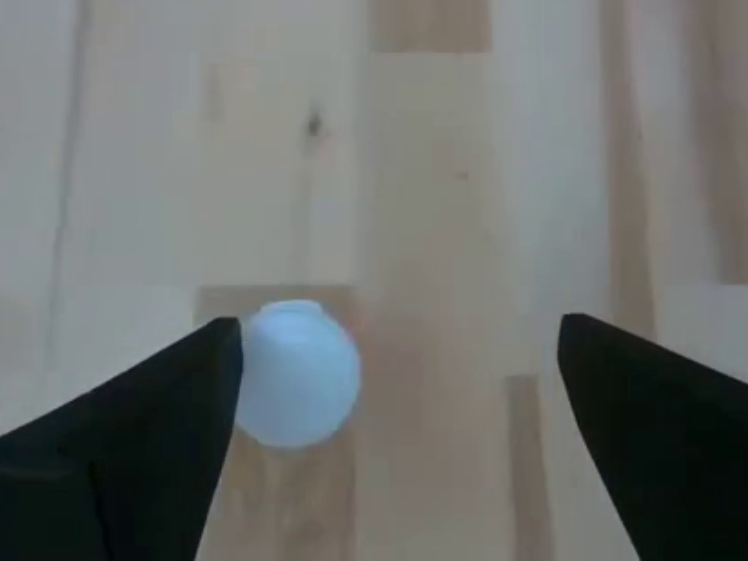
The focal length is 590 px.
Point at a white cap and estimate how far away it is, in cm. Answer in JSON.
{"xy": [304, 367], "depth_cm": 11.0}
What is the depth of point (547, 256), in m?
0.18
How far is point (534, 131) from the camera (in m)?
0.18
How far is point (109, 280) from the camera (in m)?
0.17
